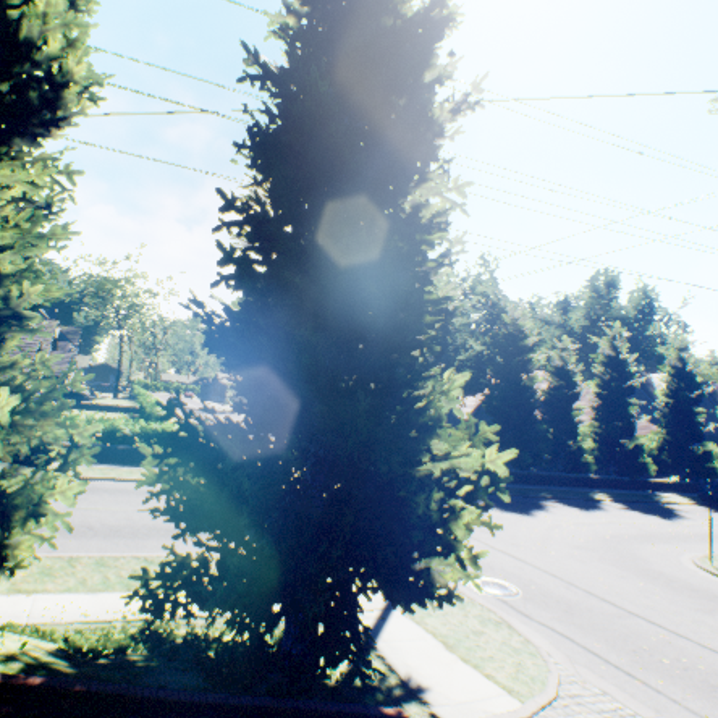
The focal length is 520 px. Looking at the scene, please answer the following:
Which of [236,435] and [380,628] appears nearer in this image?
[236,435]

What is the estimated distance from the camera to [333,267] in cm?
752

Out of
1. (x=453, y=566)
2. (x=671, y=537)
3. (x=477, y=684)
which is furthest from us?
(x=671, y=537)

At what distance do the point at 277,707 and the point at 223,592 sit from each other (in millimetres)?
1631

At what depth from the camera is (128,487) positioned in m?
18.2

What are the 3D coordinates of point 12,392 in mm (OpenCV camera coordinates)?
(-4049, 376, 5711)

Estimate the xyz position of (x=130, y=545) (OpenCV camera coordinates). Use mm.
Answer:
(-5431, 4336, 12168)

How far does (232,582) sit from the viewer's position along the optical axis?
5.86 meters

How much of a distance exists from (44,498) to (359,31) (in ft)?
25.6

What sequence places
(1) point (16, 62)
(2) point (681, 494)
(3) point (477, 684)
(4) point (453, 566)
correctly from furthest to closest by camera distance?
(2) point (681, 494) → (3) point (477, 684) → (4) point (453, 566) → (1) point (16, 62)

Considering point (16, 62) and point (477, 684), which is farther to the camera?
point (477, 684)

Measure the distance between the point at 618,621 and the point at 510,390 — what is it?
2217 cm

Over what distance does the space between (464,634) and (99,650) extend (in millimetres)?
6034

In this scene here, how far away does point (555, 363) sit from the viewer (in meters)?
35.9

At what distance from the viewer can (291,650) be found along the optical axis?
7.65m

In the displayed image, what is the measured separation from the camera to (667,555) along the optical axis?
18379mm

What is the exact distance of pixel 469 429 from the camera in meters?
8.50

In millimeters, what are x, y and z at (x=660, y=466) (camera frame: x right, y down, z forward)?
(20942, 7268, 39749)

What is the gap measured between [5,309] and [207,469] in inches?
121

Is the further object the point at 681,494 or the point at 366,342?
the point at 681,494

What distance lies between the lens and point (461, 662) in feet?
28.5

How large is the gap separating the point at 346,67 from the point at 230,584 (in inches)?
253

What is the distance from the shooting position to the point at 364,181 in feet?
22.9
